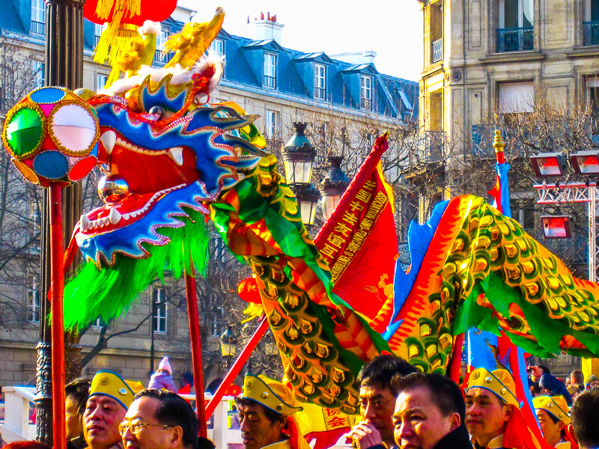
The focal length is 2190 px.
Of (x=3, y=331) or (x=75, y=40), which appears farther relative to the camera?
(x=3, y=331)

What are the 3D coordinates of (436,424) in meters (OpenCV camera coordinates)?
(0.49, 0.72, 7.89)

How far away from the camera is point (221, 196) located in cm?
1135

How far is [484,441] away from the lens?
11631 millimetres

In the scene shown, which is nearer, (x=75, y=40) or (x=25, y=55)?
(x=75, y=40)

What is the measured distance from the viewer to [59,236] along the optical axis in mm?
9376

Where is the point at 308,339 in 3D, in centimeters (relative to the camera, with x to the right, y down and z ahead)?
(5, 63, 1210)

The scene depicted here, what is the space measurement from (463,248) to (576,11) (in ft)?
160

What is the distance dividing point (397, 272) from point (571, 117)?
127ft

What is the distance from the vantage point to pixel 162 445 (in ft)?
29.3

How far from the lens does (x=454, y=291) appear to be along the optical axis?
1335 cm

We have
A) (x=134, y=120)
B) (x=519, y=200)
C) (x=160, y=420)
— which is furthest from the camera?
(x=519, y=200)

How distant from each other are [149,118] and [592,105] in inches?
1803

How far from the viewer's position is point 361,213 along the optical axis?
1480 centimetres

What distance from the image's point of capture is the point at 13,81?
168 feet

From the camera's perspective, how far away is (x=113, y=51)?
11.7m

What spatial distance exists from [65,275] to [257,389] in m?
1.25

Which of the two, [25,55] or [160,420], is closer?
[160,420]

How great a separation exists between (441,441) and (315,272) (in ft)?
12.5

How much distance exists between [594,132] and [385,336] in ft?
126

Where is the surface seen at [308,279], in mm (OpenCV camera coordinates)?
(46, 293, 11668)

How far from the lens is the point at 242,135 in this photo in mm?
11601

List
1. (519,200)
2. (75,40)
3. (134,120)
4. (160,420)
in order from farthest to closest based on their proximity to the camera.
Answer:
(519,200)
(75,40)
(134,120)
(160,420)
